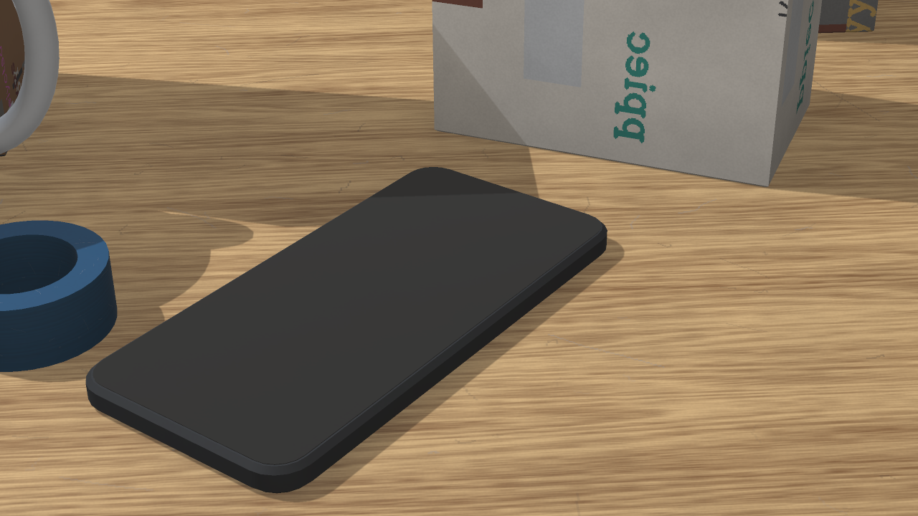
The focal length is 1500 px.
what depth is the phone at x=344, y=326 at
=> About 0.401 m from the camera.
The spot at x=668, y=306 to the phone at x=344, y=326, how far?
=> 0.093 m
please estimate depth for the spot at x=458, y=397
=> The depth is 0.386 m.
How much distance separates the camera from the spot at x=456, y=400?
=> 0.385 m from the camera.
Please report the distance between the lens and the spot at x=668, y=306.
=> I'd say 0.423 m.
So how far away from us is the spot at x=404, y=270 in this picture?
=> It's 0.425 m away.
